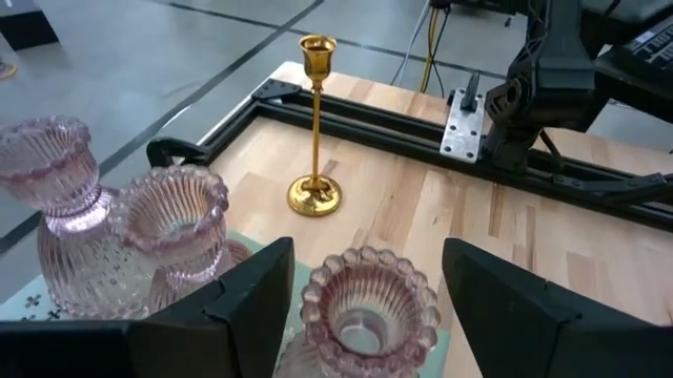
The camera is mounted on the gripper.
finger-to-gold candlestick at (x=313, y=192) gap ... 310 mm
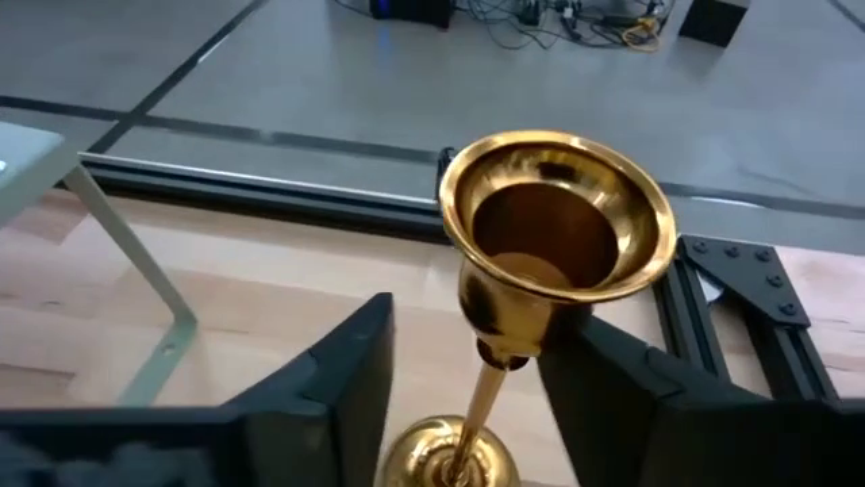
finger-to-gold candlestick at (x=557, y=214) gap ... 42 mm
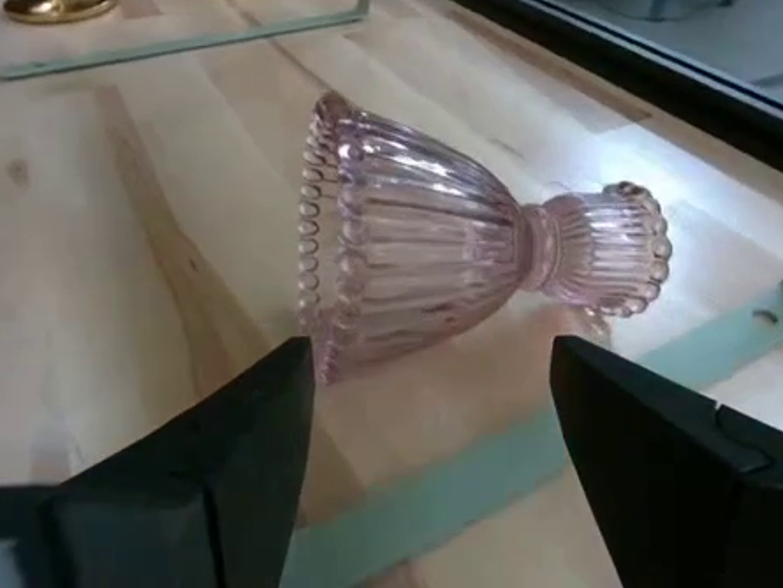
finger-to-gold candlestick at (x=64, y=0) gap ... 381 mm
